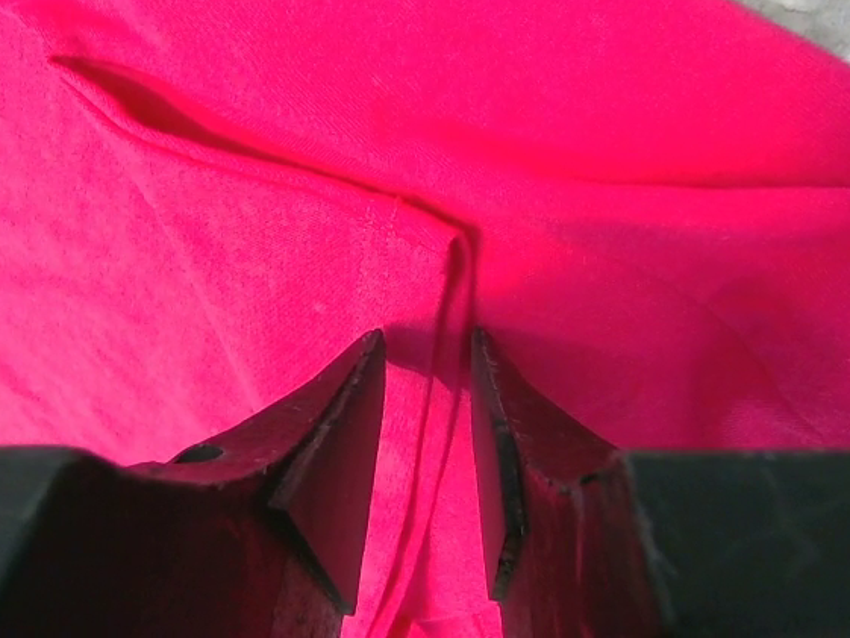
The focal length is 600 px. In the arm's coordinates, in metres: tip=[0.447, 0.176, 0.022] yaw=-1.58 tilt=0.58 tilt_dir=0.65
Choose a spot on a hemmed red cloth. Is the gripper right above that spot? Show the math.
Hemmed red cloth: at (250, 138)
Where the gripper would land: (425, 345)
Offset right in the image ≈ -0.044 m
Offset up in the image ≈ 0.049 m
Image right, in the arm's axes = (cos(yaw), sin(yaw)) = (cos(-1.58), sin(-1.58)) = (-0.009, -1.000)
Image up, in the arm's axes = (-sin(yaw), cos(yaw)) = (1.000, -0.009)
Move = offset right * image right + offset up * image up = -0.044 * (-0.009, -1.000) + 0.049 * (1.000, -0.009) = (0.049, 0.044) m
New position = tip + move = (0.447, 0.176) + (0.049, 0.044) = (0.496, 0.220) m
Length of the move = sqrt(0.049^2 + 0.044^2) = 0.066 m
Lined up (within 0.02 m)? 0.066 >= 0.02, so no
